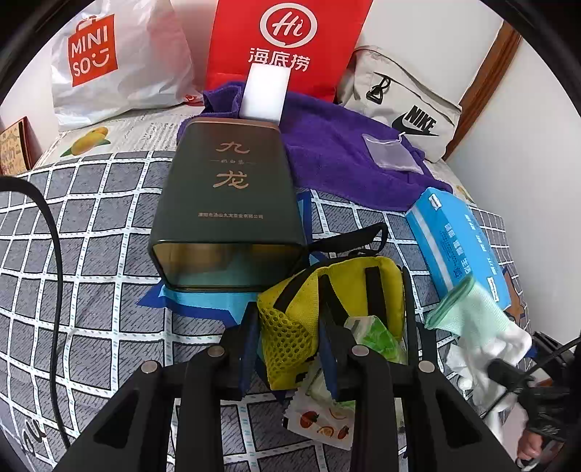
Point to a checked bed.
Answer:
(90, 225)

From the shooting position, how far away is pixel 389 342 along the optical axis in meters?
0.104

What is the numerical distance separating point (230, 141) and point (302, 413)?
16.9 cm

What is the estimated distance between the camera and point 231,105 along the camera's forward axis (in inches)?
8.53

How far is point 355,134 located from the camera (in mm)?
330

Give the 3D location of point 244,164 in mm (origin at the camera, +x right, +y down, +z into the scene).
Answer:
(-25, -52, 125)

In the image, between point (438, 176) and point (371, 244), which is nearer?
point (371, 244)

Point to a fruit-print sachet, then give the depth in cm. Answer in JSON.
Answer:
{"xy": [319, 422], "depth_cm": 8.6}

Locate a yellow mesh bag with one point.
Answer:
(326,291)

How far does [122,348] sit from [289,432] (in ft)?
0.379

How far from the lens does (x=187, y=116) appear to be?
0.831ft

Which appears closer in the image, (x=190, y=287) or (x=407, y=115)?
(x=190, y=287)

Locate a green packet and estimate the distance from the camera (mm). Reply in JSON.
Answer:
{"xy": [373, 332], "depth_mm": 105}

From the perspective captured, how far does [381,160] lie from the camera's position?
286mm

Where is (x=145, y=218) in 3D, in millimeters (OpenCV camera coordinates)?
(-111, -26, 150)

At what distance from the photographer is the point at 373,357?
71 millimetres

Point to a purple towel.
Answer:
(344, 159)

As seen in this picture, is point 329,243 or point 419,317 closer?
point 329,243

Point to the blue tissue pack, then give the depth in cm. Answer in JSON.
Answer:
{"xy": [457, 243], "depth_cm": 17.2}

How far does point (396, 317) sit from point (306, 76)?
368mm

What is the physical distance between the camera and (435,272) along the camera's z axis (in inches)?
7.92

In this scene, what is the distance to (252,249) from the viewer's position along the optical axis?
0.344 feet

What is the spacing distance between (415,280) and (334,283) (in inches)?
5.14
